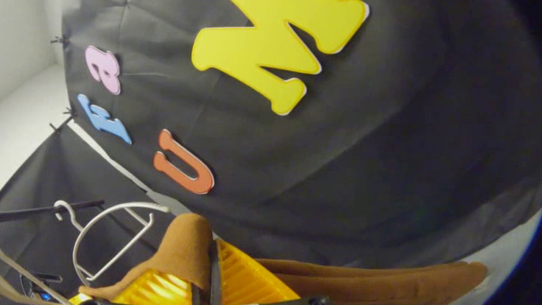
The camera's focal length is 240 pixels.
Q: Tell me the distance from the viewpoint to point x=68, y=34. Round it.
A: 57 cm.
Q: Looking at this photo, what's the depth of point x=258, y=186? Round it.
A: 77 cm.
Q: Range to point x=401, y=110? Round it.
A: 43 cm.
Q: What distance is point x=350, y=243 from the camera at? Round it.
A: 86 cm.
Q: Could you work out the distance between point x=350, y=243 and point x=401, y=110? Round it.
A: 66 cm.
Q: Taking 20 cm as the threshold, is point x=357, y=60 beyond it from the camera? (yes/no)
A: Yes.
